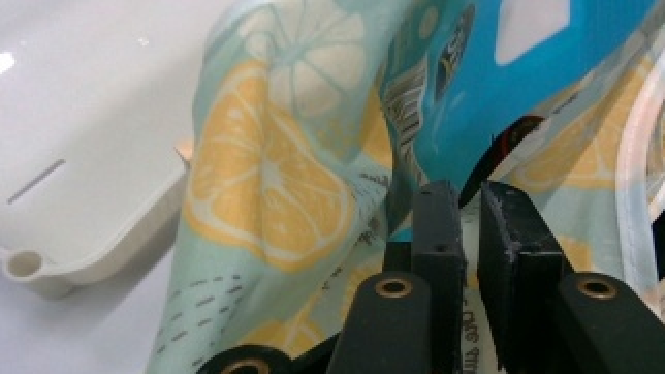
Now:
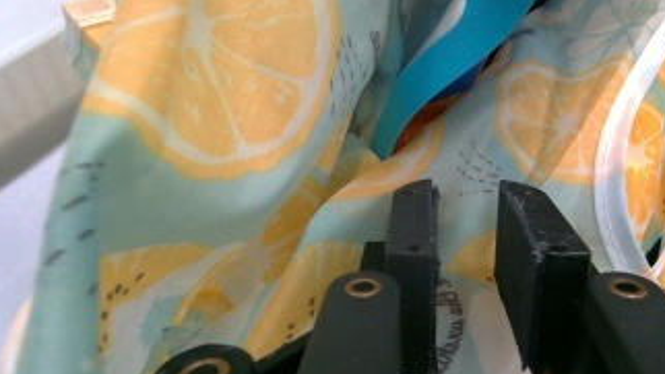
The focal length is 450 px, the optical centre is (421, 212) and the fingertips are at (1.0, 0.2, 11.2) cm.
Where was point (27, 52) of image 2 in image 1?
[167, 191]
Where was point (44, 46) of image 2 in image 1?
[175, 185]
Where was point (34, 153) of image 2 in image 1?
[159, 254]
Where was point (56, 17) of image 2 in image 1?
[179, 163]
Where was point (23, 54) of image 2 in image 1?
[165, 193]
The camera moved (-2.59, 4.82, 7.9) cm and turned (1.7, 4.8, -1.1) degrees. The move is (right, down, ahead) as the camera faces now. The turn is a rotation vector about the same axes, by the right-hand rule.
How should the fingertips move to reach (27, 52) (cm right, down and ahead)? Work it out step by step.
In image 1: (167, 191)
Lens distortion: small
With the camera's turn undone = (167, 191) rotated by (-1.7, -4.8, 1.1) degrees = (115, 198)
Parallax in y = 198 - 52 = 146 px
Pixels from centre = 198 - 212 = -14 px
Depth = (focal length · move down - pixels from centre · move ahead) / parallax = (450 · 4.82 - (-14) · 7.9) / 146 = (2169 - (-110.6)) / 146 = 2279.6 / 146 = 15.6 cm
Right of the camera ≈ -13.8 cm
Down from the camera ≈ -5.6 cm
From the fingertips = (right, down, depth) - fingertips = (-13.8, -5.6, 15.6) - (1.0, 0.2, 11.2) = (-14.8, -5.8, 4.4) cm
Between the fingers? no
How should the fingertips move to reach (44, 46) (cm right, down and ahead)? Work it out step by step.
In image 1: (175, 185)
Lens distortion: small
With the camera's turn undone = (175, 185) rotated by (-1.7, -4.8, 1.1) degrees = (124, 192)
Parallax in y = 192 - 46 = 146 px
Pixels from centre = 192 - 212 = -20 px
Depth = (focal length · move down - pixels from centre · move ahead) / parallax = (450 · 4.82 - (-20) · 7.9) / 146 = (2169 - (-158)) / 146 = 2327 / 146 = 15.9 cm
Right of the camera ≈ -13.5 cm
Down from the camera ≈ -6.0 cm
From the fingertips = (right, down, depth) - fingertips = (-13.5, -6.0, 15.9) - (1.0, 0.2, 11.2) = (-14.5, -6.2, 4.7) cm
Between the fingers? no
